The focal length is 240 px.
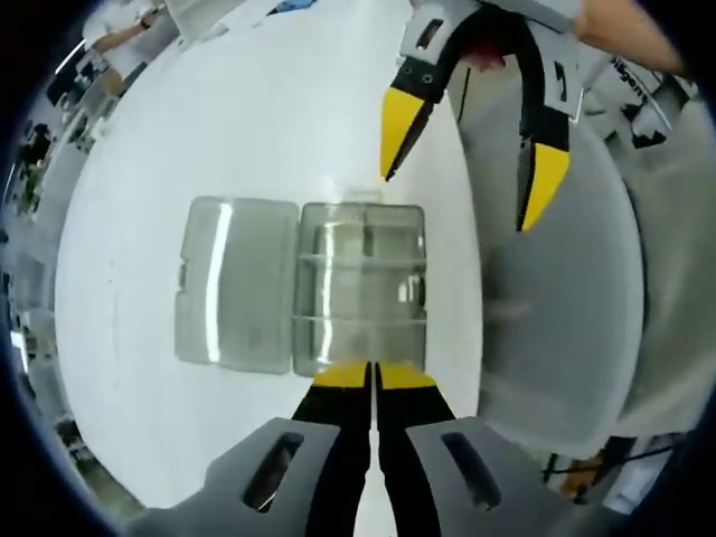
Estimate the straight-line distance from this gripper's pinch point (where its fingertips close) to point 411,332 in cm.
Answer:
12.9

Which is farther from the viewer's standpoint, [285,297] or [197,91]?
[197,91]

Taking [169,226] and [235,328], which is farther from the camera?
[169,226]

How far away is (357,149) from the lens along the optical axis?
288mm

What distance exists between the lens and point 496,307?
0.26 metres

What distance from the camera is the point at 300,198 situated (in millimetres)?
272

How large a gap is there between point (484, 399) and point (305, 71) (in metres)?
0.59

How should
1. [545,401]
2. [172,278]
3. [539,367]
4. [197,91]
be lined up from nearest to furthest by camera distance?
[545,401]
[539,367]
[172,278]
[197,91]

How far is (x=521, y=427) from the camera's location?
0.17m

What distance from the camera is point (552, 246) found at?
0.691ft

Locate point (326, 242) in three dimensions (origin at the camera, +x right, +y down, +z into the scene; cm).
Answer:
(-4.7, -2.0, 26.0)

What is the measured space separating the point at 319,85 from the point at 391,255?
317mm

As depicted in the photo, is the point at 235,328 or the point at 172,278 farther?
the point at 172,278

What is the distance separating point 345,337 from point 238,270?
0.418 ft

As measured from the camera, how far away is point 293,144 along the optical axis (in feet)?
0.95

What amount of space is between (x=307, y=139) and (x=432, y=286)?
0.829 feet

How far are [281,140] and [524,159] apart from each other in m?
0.30

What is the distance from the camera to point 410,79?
9.7cm

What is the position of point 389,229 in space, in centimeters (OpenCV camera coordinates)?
(2.4, -3.4, 26.2)

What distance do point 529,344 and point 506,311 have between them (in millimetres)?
52

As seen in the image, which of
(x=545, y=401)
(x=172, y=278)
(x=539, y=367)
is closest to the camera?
(x=545, y=401)

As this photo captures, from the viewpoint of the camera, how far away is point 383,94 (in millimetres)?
314

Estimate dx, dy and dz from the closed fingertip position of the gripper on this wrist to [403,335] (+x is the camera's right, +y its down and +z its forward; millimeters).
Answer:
(39, 28, 116)

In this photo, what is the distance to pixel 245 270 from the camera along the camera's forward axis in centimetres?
20.7

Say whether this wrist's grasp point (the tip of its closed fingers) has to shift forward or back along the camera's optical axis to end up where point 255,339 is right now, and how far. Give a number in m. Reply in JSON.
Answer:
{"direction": "forward", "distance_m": 0.072}

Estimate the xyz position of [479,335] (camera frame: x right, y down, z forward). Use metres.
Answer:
(0.127, 0.085, 0.242)

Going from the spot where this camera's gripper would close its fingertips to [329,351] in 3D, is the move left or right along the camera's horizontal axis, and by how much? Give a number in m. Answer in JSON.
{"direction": "left", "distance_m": 0.038}
